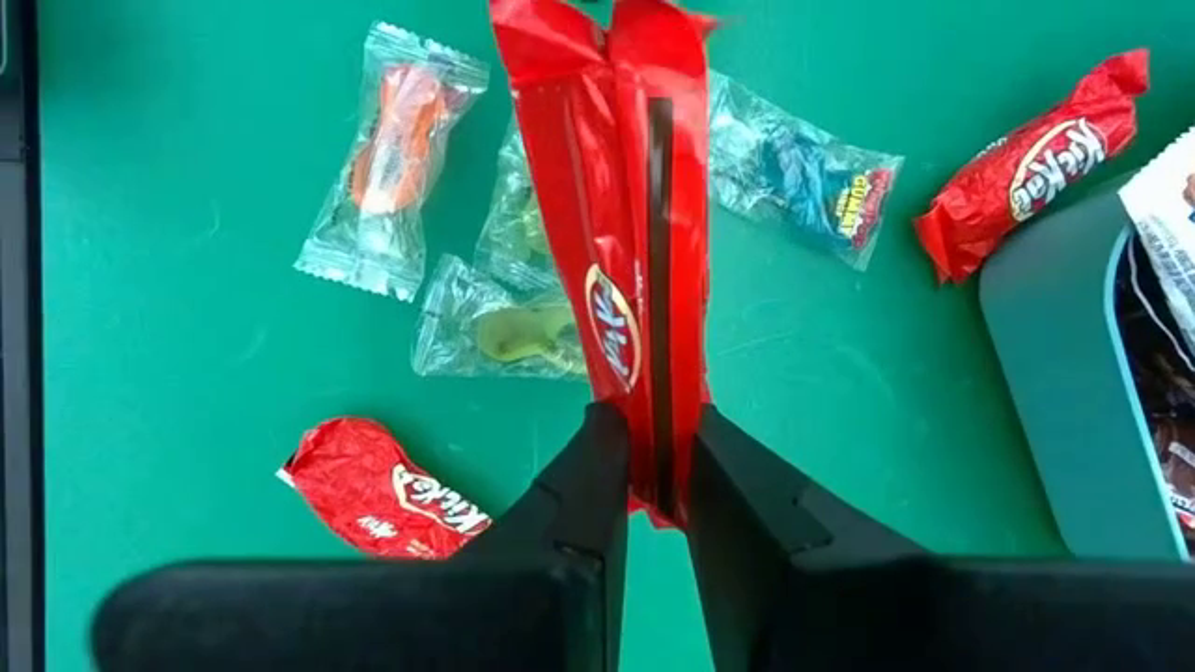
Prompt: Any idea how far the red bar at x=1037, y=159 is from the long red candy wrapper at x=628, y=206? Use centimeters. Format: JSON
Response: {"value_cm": 17.2}

